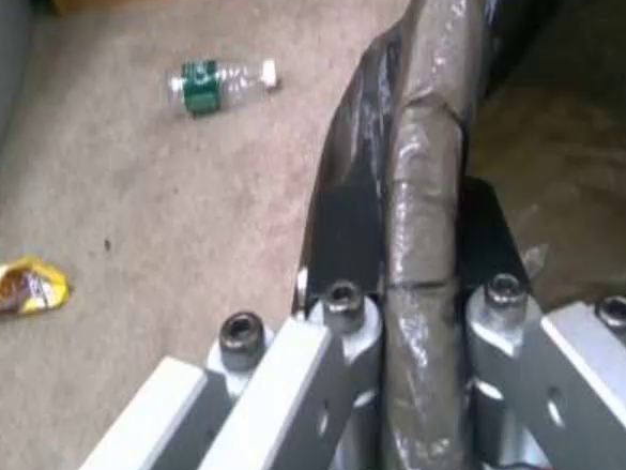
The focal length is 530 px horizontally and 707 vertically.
**Quick question, how long is the small bottle at (207, 87)? (in metres) Roughly is fine.**
0.17 m

**Which is the far one, the yellow snack wrapper at (20, 287) or the small bottle at (207, 87)?**
the small bottle

**Please give distance of the yellow snack wrapper at (20, 287) from the small bottle at (207, 87). (in metres) Roughly is fine.**
0.32 m

